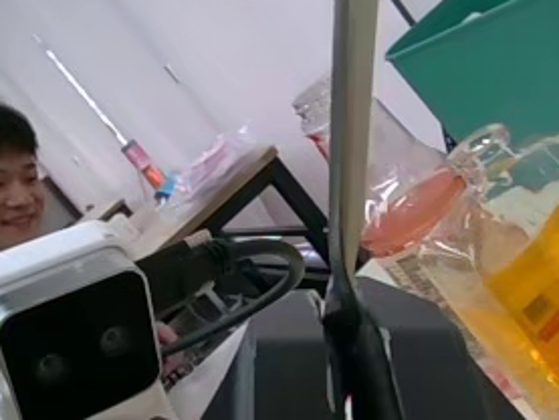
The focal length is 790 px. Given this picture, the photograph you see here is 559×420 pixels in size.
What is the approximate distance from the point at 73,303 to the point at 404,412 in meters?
0.151

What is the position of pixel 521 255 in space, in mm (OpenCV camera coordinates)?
(101, 19, 334)

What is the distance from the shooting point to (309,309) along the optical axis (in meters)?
0.081

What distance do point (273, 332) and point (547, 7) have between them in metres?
0.436

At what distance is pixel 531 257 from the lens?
13.13 inches

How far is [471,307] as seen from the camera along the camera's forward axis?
0.353 m

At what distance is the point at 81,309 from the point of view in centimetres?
20.5

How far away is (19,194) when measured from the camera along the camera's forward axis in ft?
3.605

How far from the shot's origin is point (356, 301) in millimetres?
83

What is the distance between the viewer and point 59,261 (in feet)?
0.677

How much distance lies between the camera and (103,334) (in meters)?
0.211

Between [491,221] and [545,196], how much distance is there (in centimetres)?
2.5

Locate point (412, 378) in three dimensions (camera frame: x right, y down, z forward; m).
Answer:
(0.012, 0.015, 0.070)

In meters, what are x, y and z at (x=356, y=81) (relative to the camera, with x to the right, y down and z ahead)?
(0.008, -0.013, 0.082)

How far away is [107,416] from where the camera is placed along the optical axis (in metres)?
0.219
